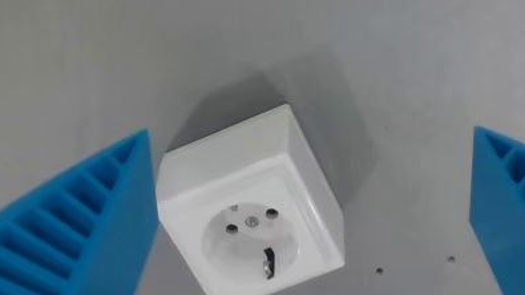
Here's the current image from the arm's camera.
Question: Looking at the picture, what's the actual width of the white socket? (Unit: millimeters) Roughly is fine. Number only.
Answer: 70

